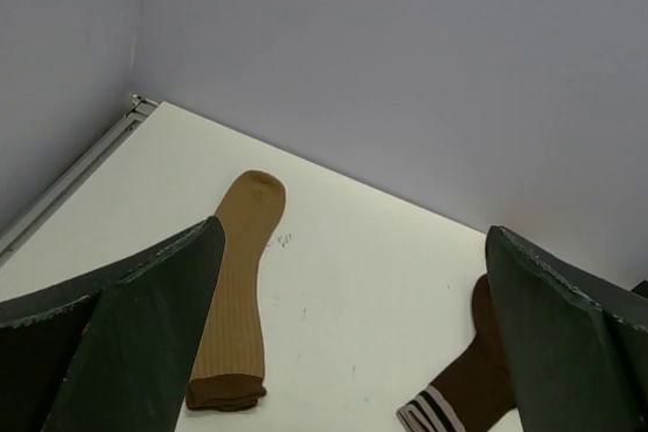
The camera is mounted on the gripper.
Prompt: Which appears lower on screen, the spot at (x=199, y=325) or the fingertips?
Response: The spot at (x=199, y=325) is lower in the image.

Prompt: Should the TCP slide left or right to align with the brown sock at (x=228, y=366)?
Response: The answer is left.

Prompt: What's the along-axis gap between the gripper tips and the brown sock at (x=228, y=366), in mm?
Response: Looks like 61 millimetres.

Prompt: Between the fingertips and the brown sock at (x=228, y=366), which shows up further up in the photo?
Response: In the photo, the fingertips appear further up.

